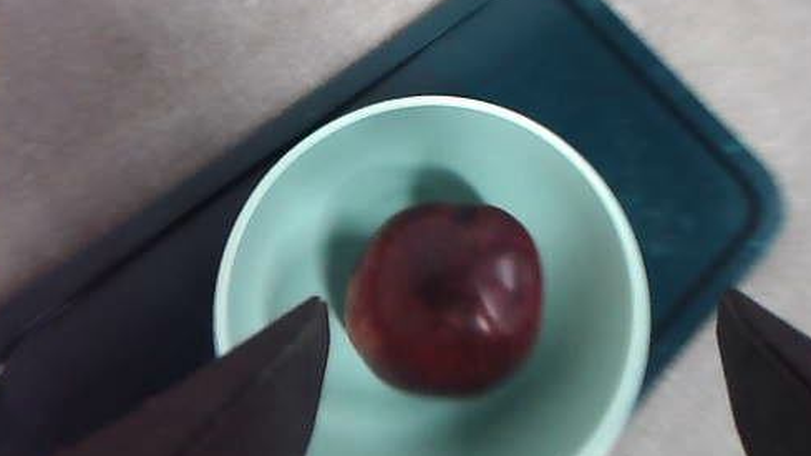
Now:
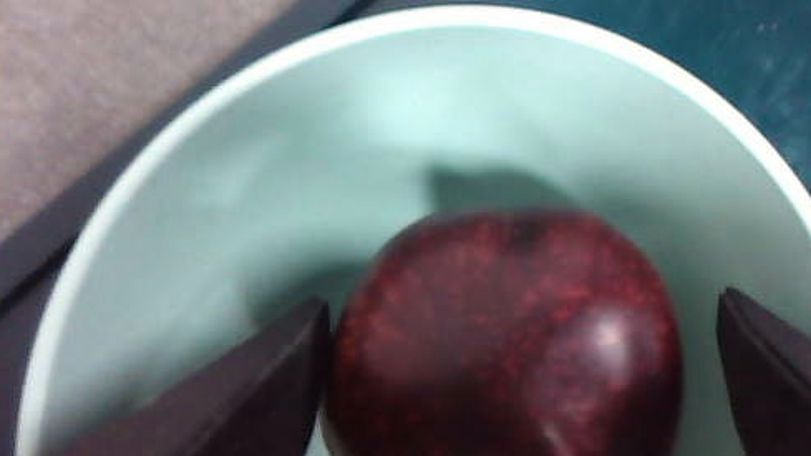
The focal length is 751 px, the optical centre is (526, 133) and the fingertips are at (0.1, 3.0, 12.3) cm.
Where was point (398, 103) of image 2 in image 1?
[405, 144]
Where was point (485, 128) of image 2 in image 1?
[451, 163]
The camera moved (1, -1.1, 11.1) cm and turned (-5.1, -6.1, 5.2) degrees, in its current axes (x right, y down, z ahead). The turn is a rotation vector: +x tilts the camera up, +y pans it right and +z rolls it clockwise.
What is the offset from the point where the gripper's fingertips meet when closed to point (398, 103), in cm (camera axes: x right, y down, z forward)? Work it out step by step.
Match in image 1: (405, 144)
Lens distortion: small
Corrected for the turn = (405, 144) rotated by (5.1, 6.1, -5.2) degrees = (484, 85)
Shift in x = 484 - 398 = 86 px
Pixels from centre = 484 - 526 = -42 px
Depth = (focal length * move right - pixels from centre * move ahead) / shift = (751 * 1 - (-42) * 11.1) / 86 = (751 - (-466.2)) / 86 = 1217.2 / 86 = 14.2 cm
Right of the camera = (x - centre x) * depth / focal length = (398 - 526) * 14.2 / 751 = -2.4 cm
Down from the camera = (y - centre y) * depth / focal length = (103 - 133) * 14.2 / 751 = -0.6 cm
From the fingertips = (right, down, depth) - fingertips = (-2.4, -0.6, 14.2) - (0.1, 3.0, 12.3) = (-2.5, -3.6, 1.9) cm
Would closing now pinch that exact spot? no
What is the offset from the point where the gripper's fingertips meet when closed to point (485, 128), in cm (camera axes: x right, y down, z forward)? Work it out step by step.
Match in image 1: (451, 163)
Lens distortion: small
Corrected for the turn = (451, 163) rotated by (5.1, 6.1, -5.2) degrees = (531, 99)
Shift in x = 531 - 485 = 46 px
Pixels from centre = 531 - 526 = 5 px
Depth = (focal length * move right - pixels from centre * move ahead) / shift = (751 * 1 - 5 * 11.1) / 46 = (751 - 55.5) / 46 = 695.5 / 46 = 15.1 cm
Right of the camera = (x - centre x) * depth / focal length = (485 - 526) * 15.1 / 751 = -0.8 cm
Down from the camera = (y - centre y) * depth / focal length = (128 - 133) * 15.1 / 751 = -0.1 cm
From the fingertips = (right, down, depth) - fingertips = (-0.8, -0.1, 15.1) - (0.1, 3.0, 12.3) = (-0.9, -3.1, 2.8) cm
Would closing now pinch that exact spot? no
